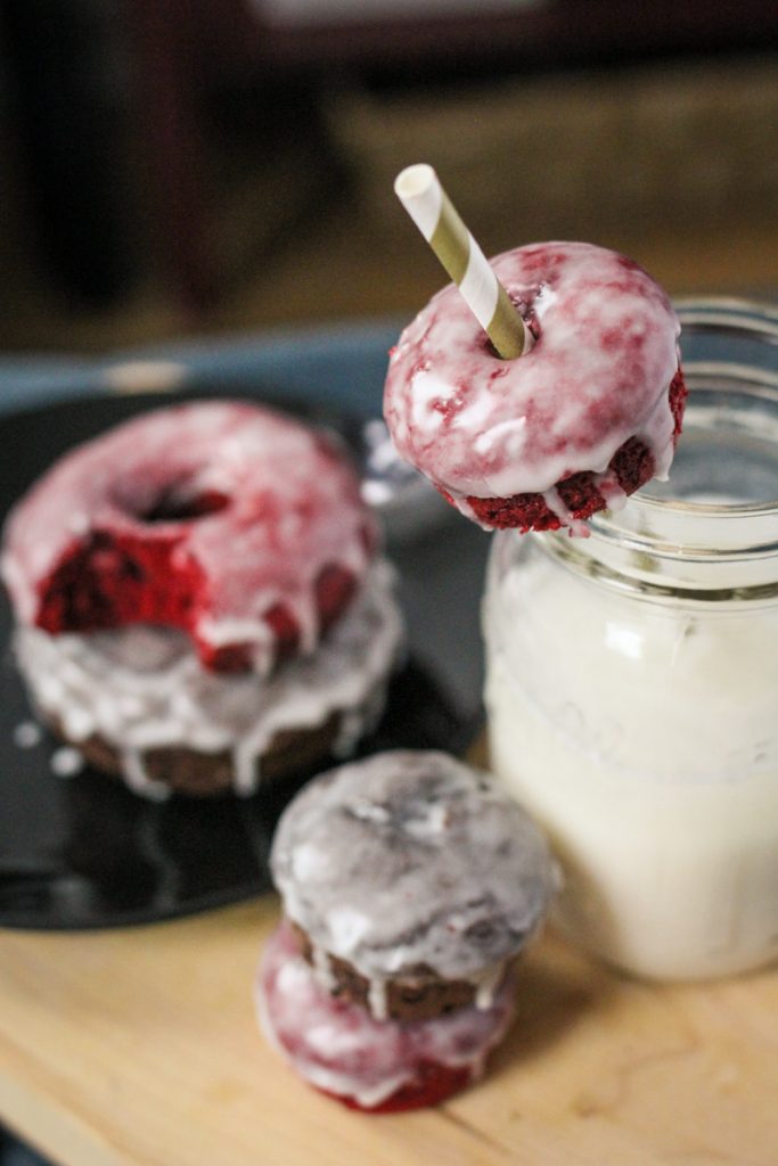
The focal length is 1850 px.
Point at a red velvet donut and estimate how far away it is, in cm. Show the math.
Pixel: (542, 394)
Endpoints: (415, 465), (676, 318)
Size in pixels = √((676 − 415)² + (465 − 318)²) = 300 px
Real size ≈ 5.3 cm
Depth = focal length × real size / size in pixels = 1850 × 5.3 / 300 = 32.7 cm
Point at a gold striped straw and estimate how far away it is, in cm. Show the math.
Pixel: (463, 257)
Endpoints: (406, 166), (521, 353)
Size in pixels = √((521 − 406)² + (353 − 166)²) = 220 px
Real size ≈ 3.7 cm
Depth = focal length × real size / size in pixels = 1850 × 3.7 / 220 = 31.1 cm
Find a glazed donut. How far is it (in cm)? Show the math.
Pixel: (210, 709)
Endpoints: (39, 713), (385, 684)
Size in pixels = √((385 − 39)² + (713 − 684)²) = 347 px
Real size ≈ 8.7 cm
Depth = focal length × real size / size in pixels = 1850 × 8.7 / 347 = 46.4 cm
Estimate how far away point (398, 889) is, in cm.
38.0
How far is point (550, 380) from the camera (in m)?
0.321
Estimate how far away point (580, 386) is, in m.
0.320
